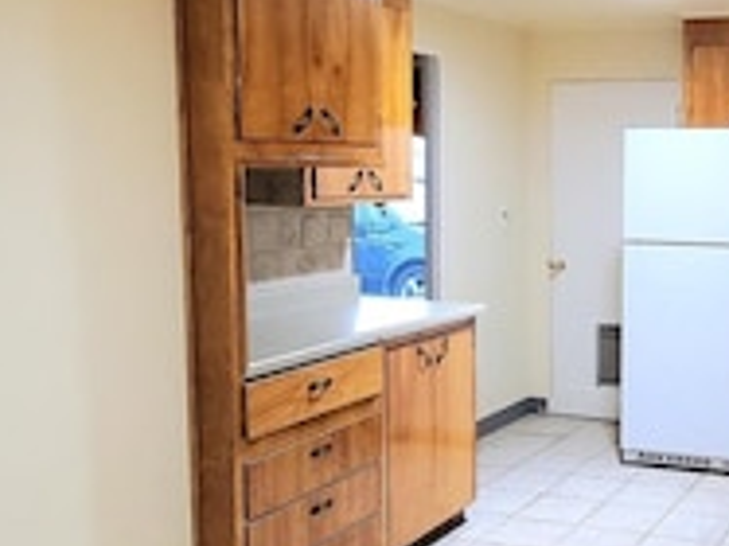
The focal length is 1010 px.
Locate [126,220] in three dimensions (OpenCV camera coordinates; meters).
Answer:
(-0.54, -0.13, 2.78)

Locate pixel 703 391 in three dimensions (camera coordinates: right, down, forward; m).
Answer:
(1.55, 0.55, 4.42)

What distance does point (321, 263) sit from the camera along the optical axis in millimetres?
4000

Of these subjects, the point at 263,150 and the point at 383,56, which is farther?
the point at 383,56

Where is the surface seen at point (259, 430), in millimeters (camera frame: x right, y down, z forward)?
(-246, 432, 2998)

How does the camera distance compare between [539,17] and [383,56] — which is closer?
[383,56]

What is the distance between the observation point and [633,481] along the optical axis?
4434 mm

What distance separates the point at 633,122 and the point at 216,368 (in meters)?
3.04

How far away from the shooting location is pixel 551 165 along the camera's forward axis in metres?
5.42

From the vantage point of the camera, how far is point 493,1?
4.67m

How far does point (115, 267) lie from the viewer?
277 cm

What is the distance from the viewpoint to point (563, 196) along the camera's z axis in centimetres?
539

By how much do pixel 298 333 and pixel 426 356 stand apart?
0.51 m

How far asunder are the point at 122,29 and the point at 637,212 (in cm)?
250

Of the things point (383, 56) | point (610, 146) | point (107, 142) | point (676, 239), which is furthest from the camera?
point (610, 146)

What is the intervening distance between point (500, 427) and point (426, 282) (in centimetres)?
93

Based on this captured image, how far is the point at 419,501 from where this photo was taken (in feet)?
12.3

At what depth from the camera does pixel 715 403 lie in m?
4.39

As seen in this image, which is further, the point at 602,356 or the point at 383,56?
the point at 602,356

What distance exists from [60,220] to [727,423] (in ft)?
9.79

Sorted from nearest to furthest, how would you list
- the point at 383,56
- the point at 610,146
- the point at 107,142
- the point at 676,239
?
the point at 107,142, the point at 383,56, the point at 676,239, the point at 610,146

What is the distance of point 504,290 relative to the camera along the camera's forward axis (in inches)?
212

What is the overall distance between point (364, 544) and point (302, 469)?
0.46 metres
